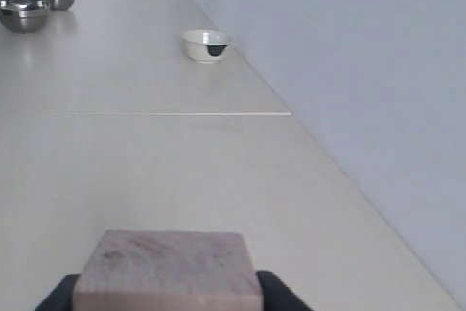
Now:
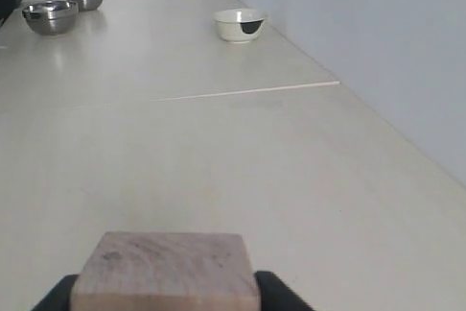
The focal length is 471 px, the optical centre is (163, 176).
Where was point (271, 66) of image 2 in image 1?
[232, 90]
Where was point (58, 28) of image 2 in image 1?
[30, 27]
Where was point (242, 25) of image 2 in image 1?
[208, 47]
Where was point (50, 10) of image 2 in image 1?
[22, 8]
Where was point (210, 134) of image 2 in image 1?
[172, 153]
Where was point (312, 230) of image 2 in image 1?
[256, 251]
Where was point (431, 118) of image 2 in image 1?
[364, 157]
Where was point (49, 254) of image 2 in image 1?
[20, 259]
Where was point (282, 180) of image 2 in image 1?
[234, 203]
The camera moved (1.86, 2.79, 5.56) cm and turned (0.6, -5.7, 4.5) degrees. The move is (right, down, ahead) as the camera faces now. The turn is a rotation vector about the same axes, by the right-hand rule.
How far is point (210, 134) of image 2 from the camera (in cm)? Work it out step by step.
Same point in image 1: (172, 153)
Lens distortion: small
With the camera's turn undone = (172, 153) rotated by (-0.6, 5.7, -4.5) degrees = (217, 155)
Disparity in y = 155 - 134 = 21 px
Pixels from centre = 155 - 176 = -21 px
Depth = (focal length * move down - pixels from centre * move ahead) / disparity = (471 * 2.79 - (-21) * 5.56) / 21 = (1314.09 - (-116.76)) / 21 = 1430.85 / 21 = 68.1 cm
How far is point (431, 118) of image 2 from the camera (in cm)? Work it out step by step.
Same point in image 1: (364, 157)
Lens distortion: small
With the camera's turn undone = (364, 157) rotated by (-0.6, 5.7, -4.5) degrees = (420, 143)
Disparity in y = 143 - 118 = 25 px
Pixels from centre = 143 - 176 = -33 px
Depth = (focal length * move down - pixels from centre * move ahead) / disparity = (471 * 2.79 - (-33) * 5.56) / 25 = (1314.09 - (-183.48)) / 25 = 1497.57 / 25 = 59.9 cm
